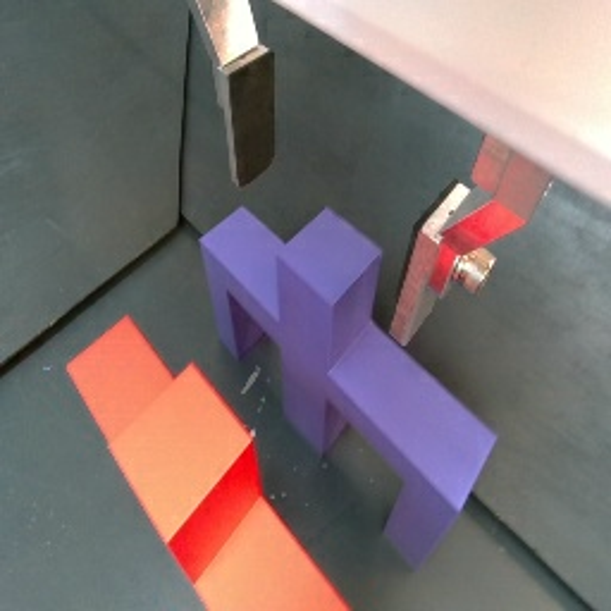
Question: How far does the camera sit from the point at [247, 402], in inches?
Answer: Approx. 9.1 inches.

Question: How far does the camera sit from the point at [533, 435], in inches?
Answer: Approx. 7.1 inches.

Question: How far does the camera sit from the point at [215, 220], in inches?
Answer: Approx. 11.3 inches.

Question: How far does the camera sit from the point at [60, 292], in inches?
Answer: Approx. 10.0 inches.

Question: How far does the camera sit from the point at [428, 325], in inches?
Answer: Approx. 8.2 inches.

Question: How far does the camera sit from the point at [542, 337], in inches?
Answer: Approx. 7.2 inches.

